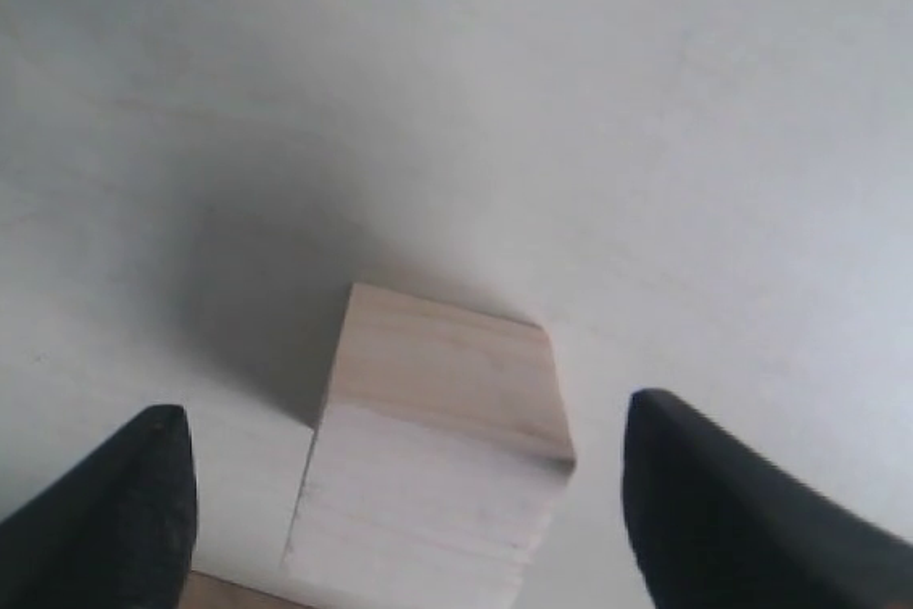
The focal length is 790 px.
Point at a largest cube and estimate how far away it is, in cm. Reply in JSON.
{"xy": [442, 459], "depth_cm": 12.4}
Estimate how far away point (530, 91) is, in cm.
13.8
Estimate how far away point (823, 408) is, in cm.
16.3
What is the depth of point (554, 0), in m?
0.132
